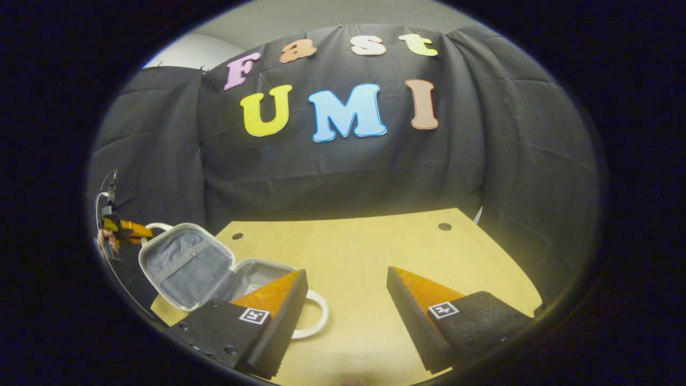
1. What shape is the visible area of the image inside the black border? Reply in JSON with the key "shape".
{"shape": "oval"}
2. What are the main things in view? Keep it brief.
Table, open case, black curtain, wall letters, gripper fingers
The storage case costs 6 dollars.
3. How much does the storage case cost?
6 dollars
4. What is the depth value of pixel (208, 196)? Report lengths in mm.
874 mm
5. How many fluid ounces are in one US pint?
16 fluid ounces
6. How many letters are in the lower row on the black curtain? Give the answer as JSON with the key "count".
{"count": 3}
